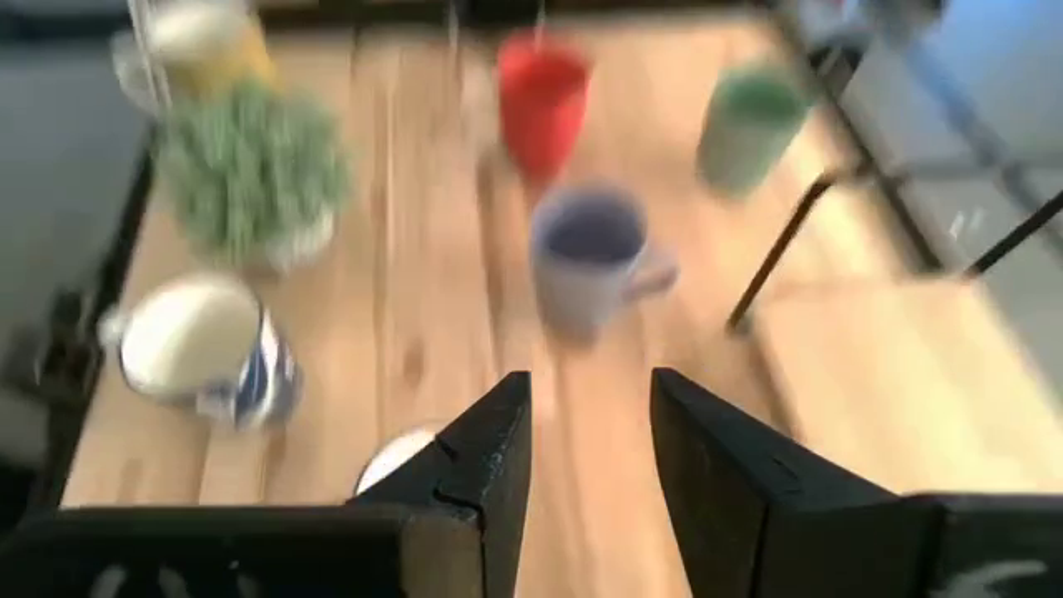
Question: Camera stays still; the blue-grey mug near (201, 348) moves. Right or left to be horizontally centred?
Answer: right

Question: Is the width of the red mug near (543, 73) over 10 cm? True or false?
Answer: false

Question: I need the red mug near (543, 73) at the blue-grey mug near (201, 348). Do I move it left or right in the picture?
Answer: left

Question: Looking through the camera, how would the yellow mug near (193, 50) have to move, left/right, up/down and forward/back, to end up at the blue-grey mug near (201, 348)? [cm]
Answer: right by 7.4 cm, down by 24.6 cm and back by 10.4 cm

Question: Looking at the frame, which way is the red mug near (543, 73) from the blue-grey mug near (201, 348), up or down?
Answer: up

